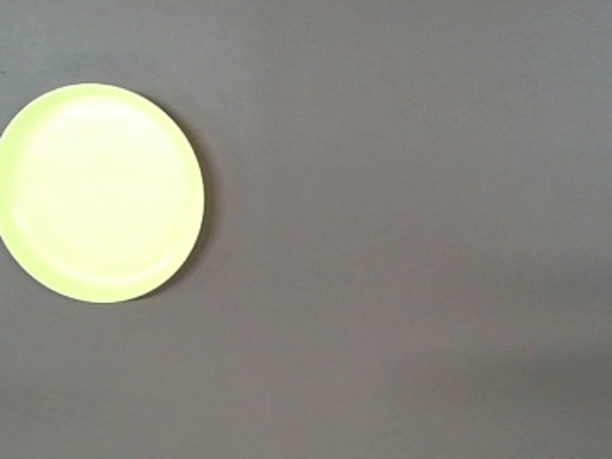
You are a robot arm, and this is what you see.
Determine the distance from pixel 39,432 to pixel 400,73. Answer in cm. Roughly is fine. Say it as you would aloud.
Answer: forty-six centimetres
Tell me how far into the scene pixel 160,349 sits, measured from the camera. Answer in cm. Roughly is fine. Say it as you would aloud.
Answer: fifty-nine centimetres
In this photo, does pixel 539,133 lie less than 37 centimetres from the point the shot was taken from?
Answer: no
Please compute the straight-line distance between pixel 578,264 and pixel 539,133. Answer in cm. Roughly is fine. Say it as you would aloud.
Answer: twelve centimetres
Taking depth into account, what's the distance between pixel 160,349 and pixel 408,334 in cm? Roughly is fine. Say it as you would aloud.
Answer: twenty-two centimetres
Estimate how far from the lens pixel 58,135 is. Answer in cm. Roughly is fine. Say it as you would aloud.
Answer: fifty-seven centimetres
How far off is pixel 408,334 from whoever took this picture in cm? Roughly is fine. Say it as you would aloud.
Answer: fifty-seven centimetres
